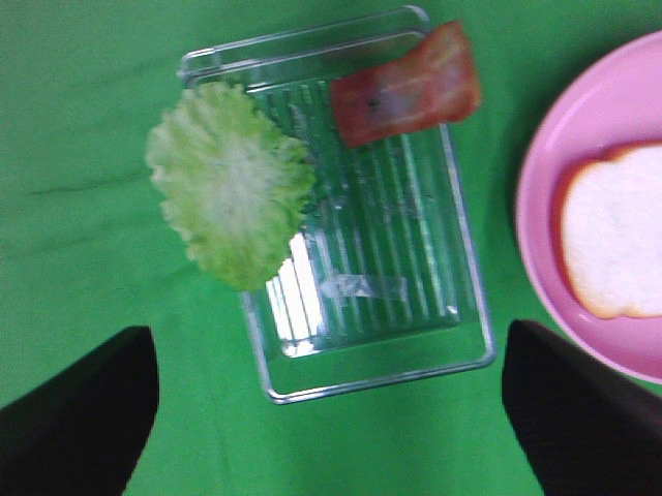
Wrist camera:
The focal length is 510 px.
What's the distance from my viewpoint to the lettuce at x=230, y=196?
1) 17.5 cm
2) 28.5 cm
2

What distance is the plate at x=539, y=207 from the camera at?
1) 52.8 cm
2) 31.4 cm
2

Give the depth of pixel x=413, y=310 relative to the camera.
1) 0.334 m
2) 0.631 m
1

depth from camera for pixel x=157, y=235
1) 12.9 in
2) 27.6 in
1

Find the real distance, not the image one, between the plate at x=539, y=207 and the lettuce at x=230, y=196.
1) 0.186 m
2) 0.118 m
1

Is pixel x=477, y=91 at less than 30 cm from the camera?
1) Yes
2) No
1

